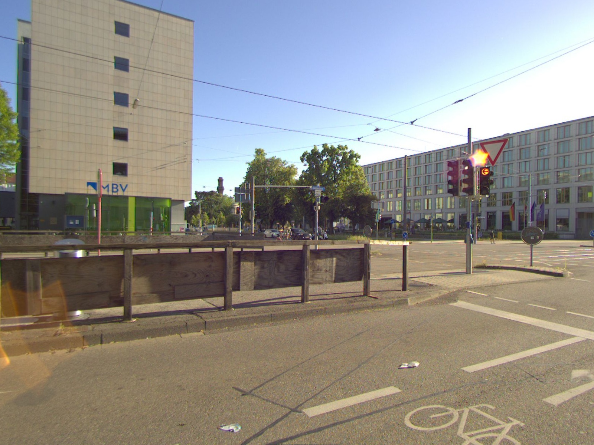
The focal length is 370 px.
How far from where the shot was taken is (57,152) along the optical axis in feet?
110

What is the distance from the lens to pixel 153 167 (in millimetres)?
37612

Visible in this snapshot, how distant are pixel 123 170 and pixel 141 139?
5434 millimetres

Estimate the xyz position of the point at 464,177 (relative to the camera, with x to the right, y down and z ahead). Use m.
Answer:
(5.17, -1.32, 11.20)

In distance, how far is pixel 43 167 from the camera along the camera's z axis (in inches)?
1303

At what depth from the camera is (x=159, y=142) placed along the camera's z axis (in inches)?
1492

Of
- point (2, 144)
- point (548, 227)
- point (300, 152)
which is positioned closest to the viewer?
point (2, 144)

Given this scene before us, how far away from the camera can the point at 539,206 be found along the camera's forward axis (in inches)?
2814

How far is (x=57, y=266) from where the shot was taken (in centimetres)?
471

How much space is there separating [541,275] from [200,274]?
401 inches

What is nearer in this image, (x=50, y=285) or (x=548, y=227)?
(x=50, y=285)

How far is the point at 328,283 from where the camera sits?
332 inches

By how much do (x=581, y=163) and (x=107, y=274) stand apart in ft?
291

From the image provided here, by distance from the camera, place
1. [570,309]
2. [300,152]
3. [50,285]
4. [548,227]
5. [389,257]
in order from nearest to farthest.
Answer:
[50,285] < [570,309] < [389,257] < [300,152] < [548,227]

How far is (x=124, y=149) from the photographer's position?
36.3 metres

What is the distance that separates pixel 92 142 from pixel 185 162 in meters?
8.53

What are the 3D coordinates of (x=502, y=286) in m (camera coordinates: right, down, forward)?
(5.04, 1.51, 8.85)

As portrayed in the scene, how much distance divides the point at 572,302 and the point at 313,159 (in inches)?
2348

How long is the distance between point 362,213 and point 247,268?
53.2 m

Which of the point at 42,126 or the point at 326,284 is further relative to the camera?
the point at 42,126

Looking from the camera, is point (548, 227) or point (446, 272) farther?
point (548, 227)

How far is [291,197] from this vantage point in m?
74.5

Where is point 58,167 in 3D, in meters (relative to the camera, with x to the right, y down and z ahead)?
(-21.68, -4.78, 33.60)
